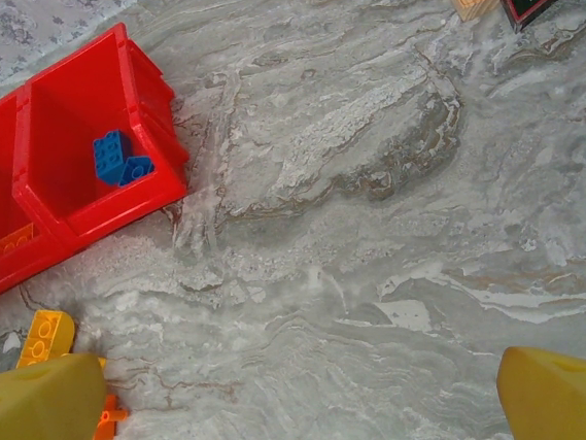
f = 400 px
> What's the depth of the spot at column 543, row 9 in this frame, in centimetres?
About 30.7 cm.
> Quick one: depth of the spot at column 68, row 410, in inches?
About 3.2 in.
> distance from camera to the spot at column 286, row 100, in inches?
About 14.6 in.
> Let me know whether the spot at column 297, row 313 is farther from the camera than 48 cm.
No.
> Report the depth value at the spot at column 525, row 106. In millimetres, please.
About 285 mm.
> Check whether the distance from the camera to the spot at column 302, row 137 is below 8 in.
No.
